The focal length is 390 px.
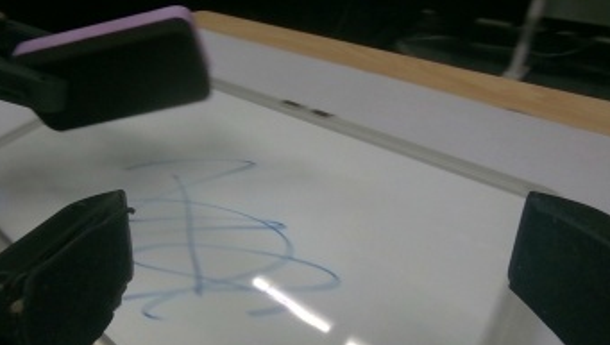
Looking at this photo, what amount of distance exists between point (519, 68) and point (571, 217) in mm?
1745

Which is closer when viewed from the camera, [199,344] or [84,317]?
[84,317]

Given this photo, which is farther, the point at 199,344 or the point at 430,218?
the point at 430,218

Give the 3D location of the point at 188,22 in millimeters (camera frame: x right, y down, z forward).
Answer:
(-63, -82, 209)

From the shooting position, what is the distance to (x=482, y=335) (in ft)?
0.668

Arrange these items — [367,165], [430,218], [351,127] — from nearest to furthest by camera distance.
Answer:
[430,218] → [367,165] → [351,127]

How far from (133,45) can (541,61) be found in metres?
1.873

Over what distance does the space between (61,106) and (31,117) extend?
232 millimetres

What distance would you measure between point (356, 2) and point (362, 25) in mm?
96

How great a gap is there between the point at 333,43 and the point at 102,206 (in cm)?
51.6

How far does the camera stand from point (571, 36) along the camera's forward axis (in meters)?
1.760

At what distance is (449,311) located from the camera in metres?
0.214

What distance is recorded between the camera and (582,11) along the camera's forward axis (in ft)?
4.596

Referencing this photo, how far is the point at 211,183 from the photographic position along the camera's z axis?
0.300 meters

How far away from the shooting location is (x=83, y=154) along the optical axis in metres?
0.337

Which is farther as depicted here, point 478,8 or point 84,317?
point 478,8

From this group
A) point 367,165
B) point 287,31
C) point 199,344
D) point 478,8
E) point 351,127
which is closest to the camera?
point 199,344

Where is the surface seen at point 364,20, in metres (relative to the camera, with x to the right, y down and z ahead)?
(0.241, -0.629, 1.643)

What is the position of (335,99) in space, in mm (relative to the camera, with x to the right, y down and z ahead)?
(30, -74, 398)

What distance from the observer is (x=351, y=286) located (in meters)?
0.228

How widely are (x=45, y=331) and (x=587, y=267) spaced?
95 mm

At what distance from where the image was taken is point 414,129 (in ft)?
1.155

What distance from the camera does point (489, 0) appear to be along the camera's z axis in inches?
62.66
